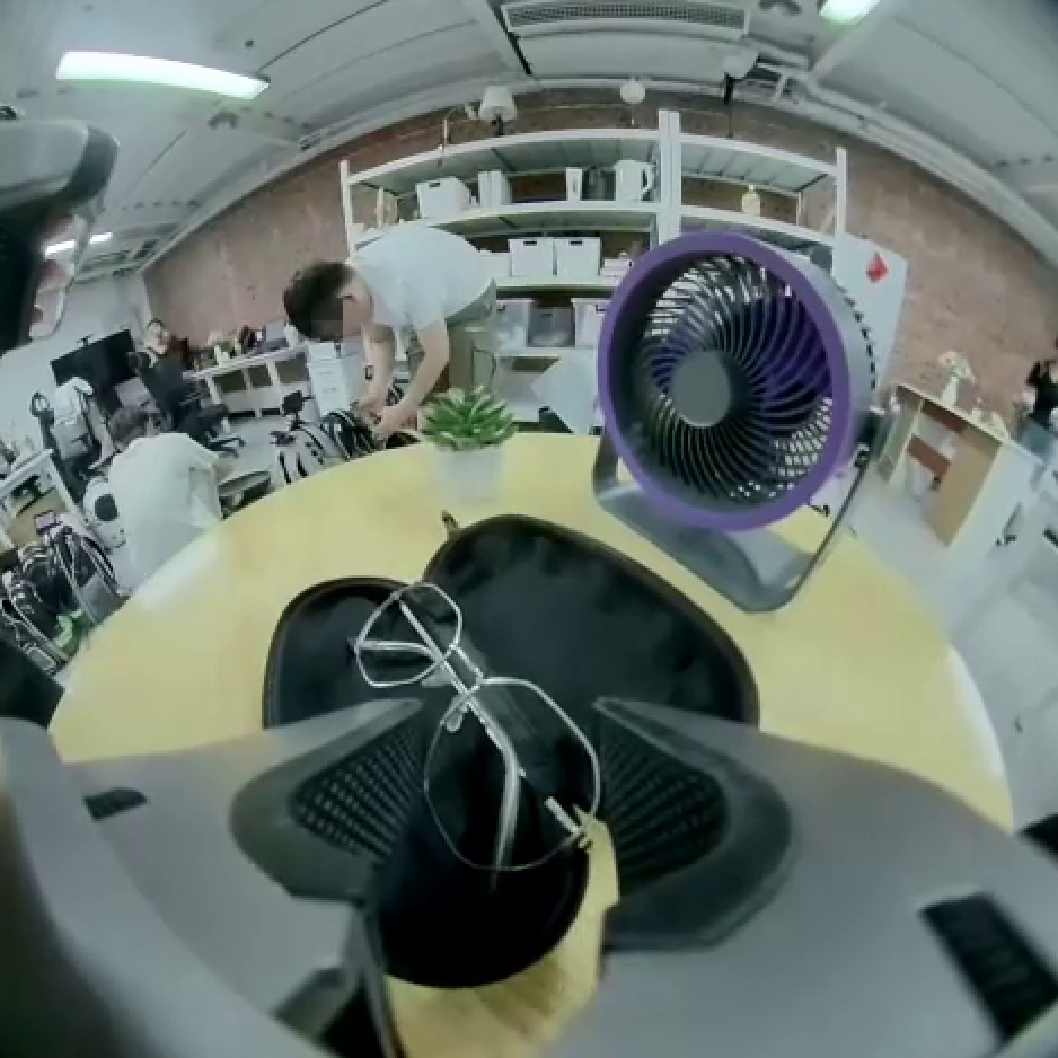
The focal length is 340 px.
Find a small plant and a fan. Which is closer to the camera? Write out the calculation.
Small plant: pixel (468, 425), depth ~ 23.5 cm
Fan: pixel (723, 393), depth ~ 14.2 cm
Depths: 14.2 < 23.5
Answer: fan
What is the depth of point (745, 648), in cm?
14.8
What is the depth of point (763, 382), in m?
0.136
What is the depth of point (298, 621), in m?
0.134
